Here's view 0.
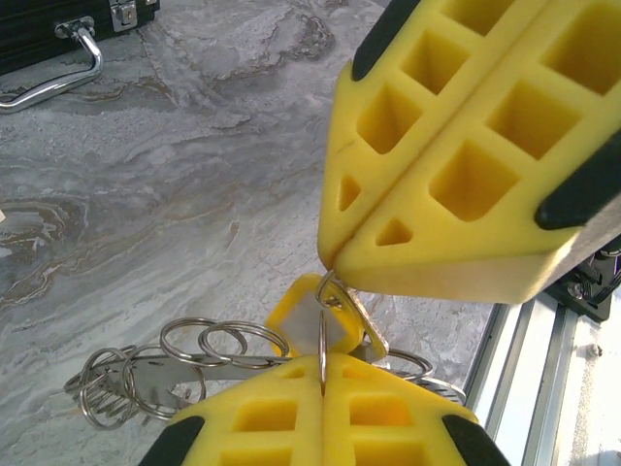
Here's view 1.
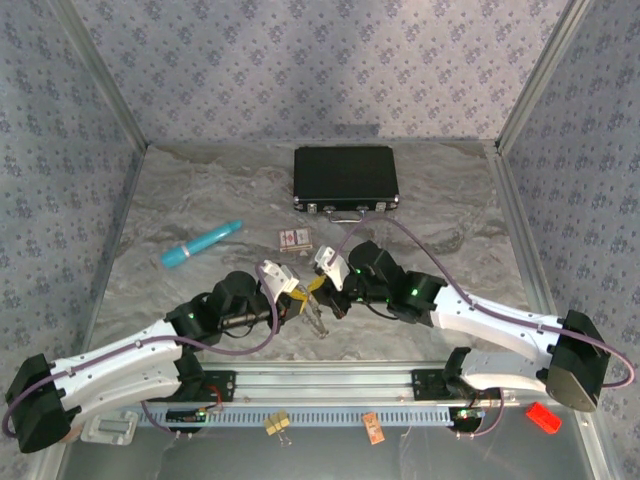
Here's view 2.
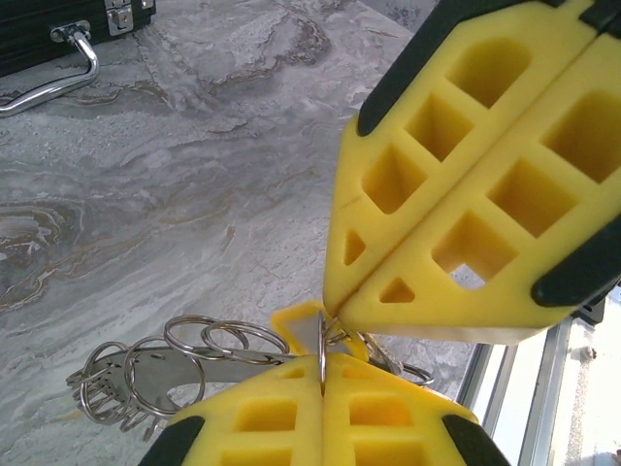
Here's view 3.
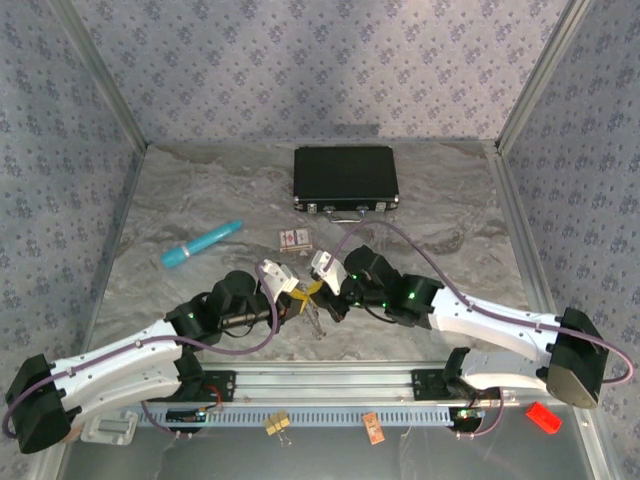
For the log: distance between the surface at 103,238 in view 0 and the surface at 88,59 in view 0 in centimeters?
19.6
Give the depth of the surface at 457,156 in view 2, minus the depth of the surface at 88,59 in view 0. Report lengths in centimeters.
-28.0
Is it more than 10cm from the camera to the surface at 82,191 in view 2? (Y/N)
Y.
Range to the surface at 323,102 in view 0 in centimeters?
40.0
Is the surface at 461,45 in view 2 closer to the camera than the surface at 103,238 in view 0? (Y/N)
Y.
